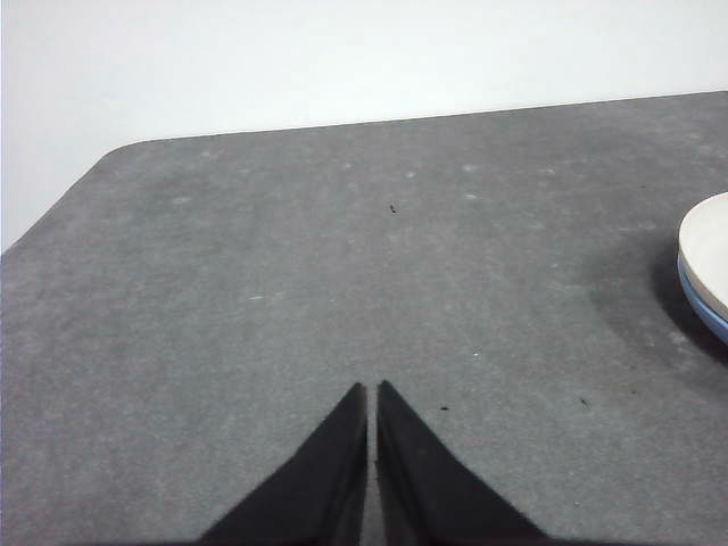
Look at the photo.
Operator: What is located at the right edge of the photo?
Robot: It is a round, plate-like or bowl-like object with a white top and a blue side, only partly in view.
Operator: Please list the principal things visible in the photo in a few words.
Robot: Dark grey surface, white background, round white-and-blue object, dark gripper tips.
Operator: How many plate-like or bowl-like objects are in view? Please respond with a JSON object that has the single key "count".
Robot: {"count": 1}
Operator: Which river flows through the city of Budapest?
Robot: The Danube flows through Budapest.
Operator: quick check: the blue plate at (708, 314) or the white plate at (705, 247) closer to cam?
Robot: blue plate
